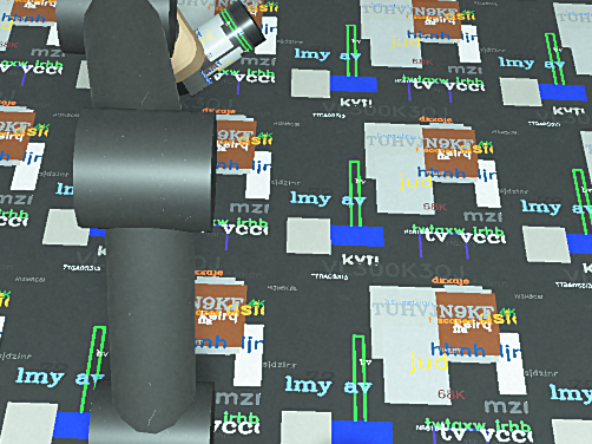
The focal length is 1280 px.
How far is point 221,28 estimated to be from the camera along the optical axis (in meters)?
1.414

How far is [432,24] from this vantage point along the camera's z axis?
5.589 ft

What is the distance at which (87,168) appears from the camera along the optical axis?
91.2 centimetres

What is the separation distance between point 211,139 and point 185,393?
23.2cm

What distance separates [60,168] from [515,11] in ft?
2.164

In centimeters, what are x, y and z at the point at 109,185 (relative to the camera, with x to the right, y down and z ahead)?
(-13.2, -2.6, 91.3)

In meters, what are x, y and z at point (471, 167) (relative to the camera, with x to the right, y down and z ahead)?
(0.206, -0.065, 1.510)

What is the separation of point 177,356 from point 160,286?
70 millimetres

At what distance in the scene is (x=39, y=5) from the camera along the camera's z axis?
1700 millimetres

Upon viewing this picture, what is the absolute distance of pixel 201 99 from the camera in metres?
1.577

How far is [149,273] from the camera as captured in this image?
0.962 metres

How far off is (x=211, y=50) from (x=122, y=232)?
0.508 metres

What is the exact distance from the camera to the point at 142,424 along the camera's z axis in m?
1.036

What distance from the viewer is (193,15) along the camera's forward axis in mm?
1696

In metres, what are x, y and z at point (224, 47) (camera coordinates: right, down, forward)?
(-0.079, -0.192, 1.417)

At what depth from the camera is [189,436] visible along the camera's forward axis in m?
1.040

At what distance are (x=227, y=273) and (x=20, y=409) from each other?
264 millimetres
